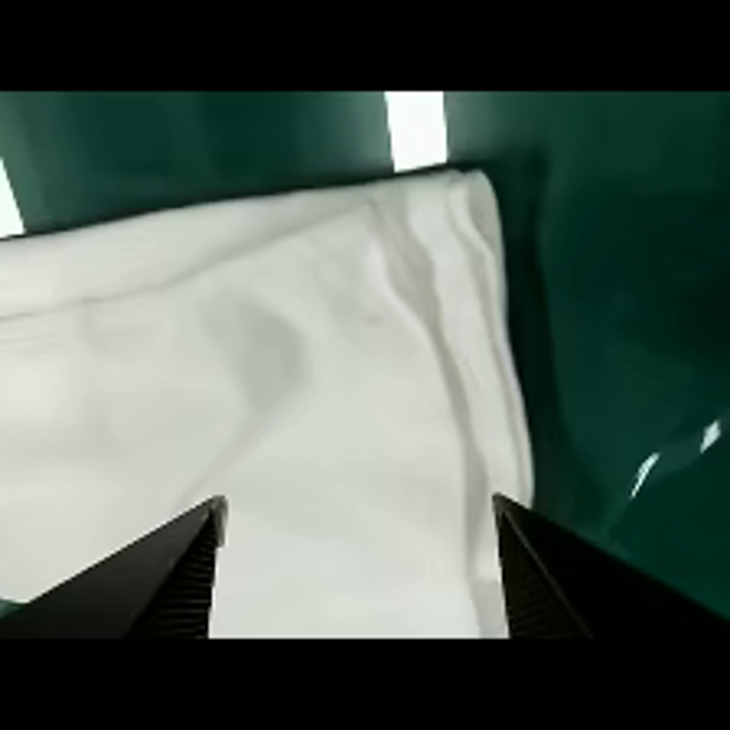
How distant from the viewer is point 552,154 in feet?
0.60

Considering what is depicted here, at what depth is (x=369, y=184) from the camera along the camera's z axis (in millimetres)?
210

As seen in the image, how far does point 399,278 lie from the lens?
0.22 m

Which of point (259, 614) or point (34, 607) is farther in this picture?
point (259, 614)

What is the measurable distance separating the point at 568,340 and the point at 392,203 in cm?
6.1

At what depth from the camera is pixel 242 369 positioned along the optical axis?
0.26 meters

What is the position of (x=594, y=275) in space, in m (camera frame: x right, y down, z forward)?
(0.071, -0.034, 0.192)

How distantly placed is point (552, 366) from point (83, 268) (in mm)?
169

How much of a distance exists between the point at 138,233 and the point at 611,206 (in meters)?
0.15

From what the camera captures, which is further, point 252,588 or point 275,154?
point 252,588

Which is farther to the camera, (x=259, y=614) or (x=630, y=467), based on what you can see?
(x=259, y=614)

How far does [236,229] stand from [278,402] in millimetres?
61

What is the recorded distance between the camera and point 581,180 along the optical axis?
0.18 metres

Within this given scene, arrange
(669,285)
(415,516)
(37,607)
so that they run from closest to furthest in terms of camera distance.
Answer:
(37,607) → (669,285) → (415,516)

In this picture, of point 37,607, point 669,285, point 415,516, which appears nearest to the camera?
point 37,607

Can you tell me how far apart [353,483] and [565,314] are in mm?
96

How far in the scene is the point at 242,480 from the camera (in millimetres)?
285

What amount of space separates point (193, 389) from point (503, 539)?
151 mm

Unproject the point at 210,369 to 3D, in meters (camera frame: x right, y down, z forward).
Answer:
(-0.038, -0.013, 0.267)

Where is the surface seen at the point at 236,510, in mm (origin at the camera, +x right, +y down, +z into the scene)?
(-32, 41, 295)

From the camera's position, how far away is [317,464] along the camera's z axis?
0.27m

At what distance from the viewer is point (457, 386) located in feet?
0.74

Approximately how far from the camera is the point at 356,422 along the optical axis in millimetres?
248
